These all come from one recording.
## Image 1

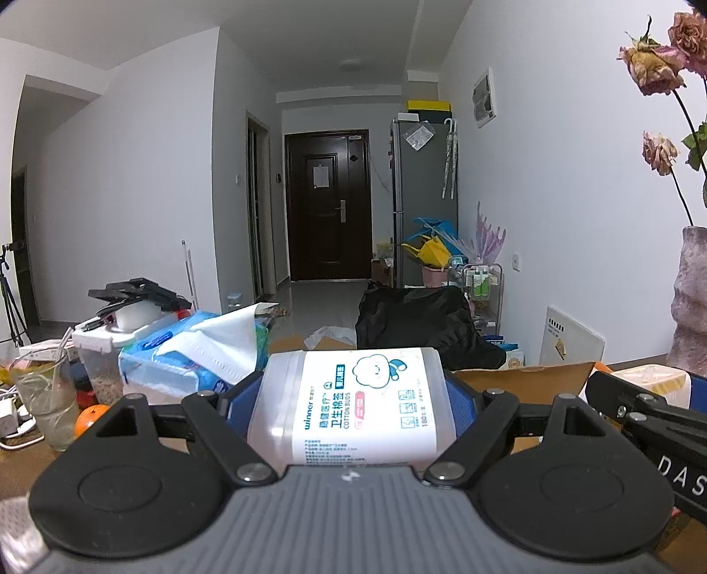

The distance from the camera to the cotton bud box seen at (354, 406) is 0.11 m.
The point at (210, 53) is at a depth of 2.00 m.
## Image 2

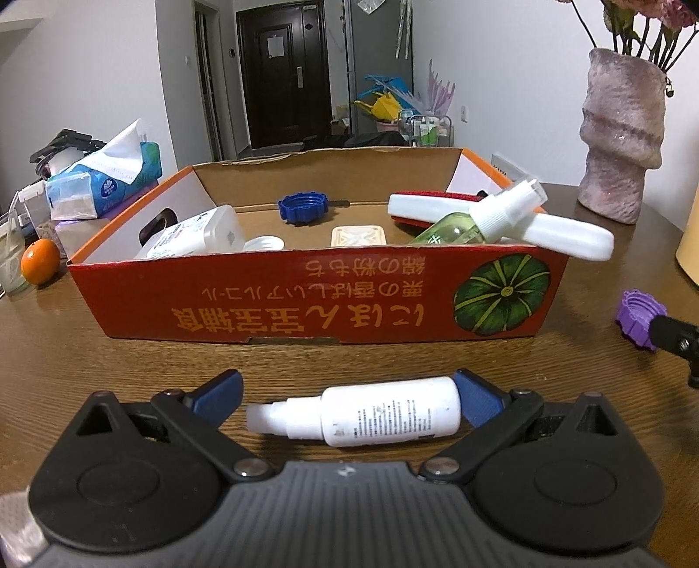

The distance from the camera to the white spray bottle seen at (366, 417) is 0.13 m.
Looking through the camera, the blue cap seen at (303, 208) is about 0.32 m away.
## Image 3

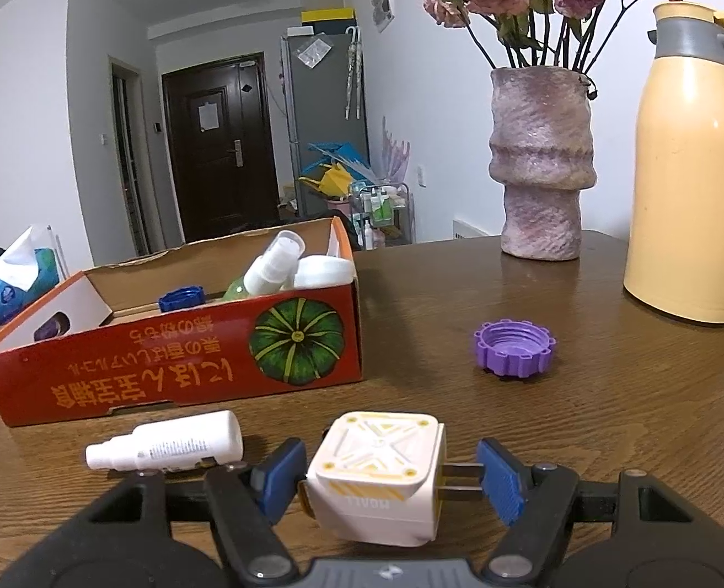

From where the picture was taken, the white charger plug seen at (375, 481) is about 0.10 m away.
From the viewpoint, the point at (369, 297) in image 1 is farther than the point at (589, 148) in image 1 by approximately 0.51 m.
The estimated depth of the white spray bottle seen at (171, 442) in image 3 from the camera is 0.19 m.
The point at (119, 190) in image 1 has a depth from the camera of 2.26 m.
